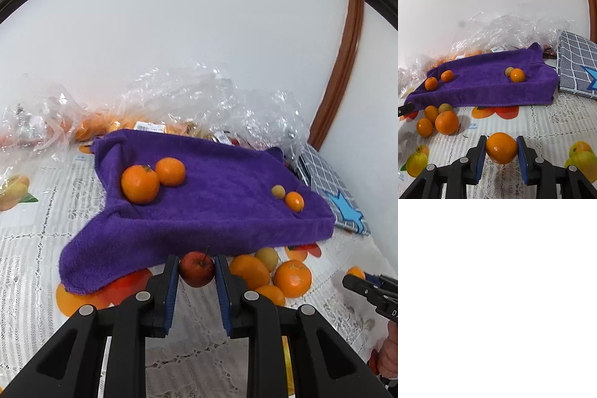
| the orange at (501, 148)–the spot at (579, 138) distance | 4.6 in |
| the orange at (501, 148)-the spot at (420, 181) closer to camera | The spot at (420, 181) |
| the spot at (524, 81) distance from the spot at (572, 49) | 8.4 in |
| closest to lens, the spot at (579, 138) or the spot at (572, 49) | The spot at (579, 138) |
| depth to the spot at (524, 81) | 9.0 in |
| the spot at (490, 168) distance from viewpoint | 4.6 in |
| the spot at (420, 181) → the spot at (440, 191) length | 0.6 in |
